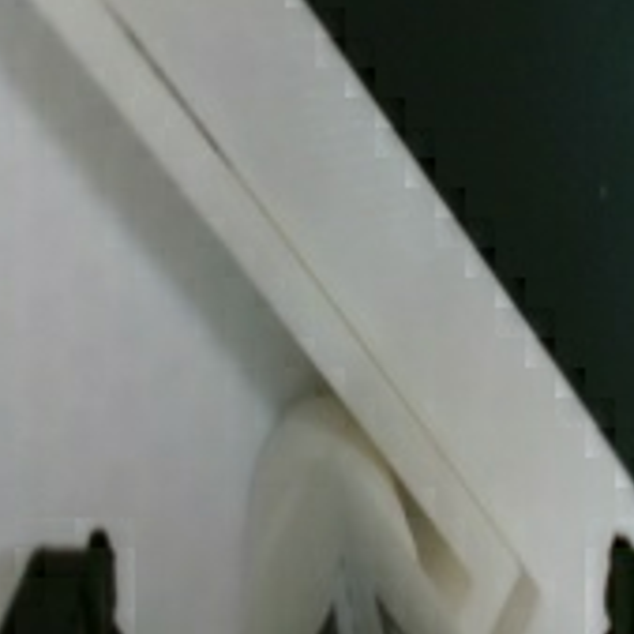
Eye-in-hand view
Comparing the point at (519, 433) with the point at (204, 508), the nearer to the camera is the point at (519, 433).
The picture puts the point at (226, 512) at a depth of 13.5 cm.
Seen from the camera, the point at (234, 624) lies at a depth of 13.8 cm.
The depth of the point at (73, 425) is 12.9 cm.
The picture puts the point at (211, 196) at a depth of 10.1 cm.
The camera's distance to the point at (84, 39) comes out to 9.6 cm.
